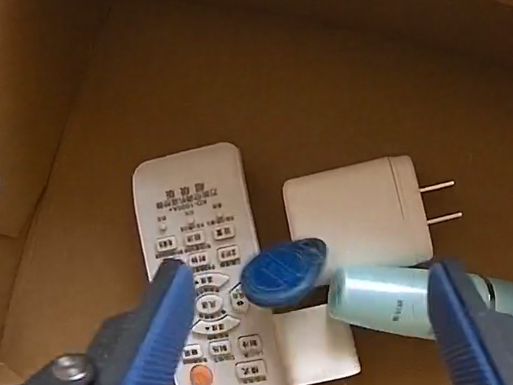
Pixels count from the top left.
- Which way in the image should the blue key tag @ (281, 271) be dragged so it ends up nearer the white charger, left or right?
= right
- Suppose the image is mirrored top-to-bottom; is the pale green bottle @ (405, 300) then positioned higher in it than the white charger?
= yes
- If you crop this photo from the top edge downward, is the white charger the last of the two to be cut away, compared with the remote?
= no
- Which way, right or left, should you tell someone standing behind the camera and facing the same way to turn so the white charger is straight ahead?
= right
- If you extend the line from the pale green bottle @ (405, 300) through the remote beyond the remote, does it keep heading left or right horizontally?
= left
